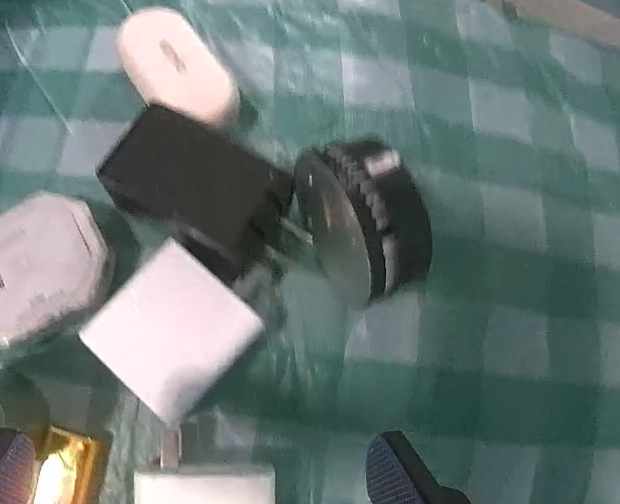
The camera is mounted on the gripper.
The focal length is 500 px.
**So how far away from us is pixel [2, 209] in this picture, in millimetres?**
Around 198 millimetres.

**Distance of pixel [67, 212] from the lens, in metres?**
The depth is 0.182 metres.

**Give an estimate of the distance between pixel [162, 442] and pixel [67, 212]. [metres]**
My estimate is 0.100 metres.

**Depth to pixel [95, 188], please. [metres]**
0.207 metres, roughly.

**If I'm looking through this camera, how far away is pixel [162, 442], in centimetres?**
It's 18.2 centimetres away.

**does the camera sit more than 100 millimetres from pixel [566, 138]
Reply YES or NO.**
YES

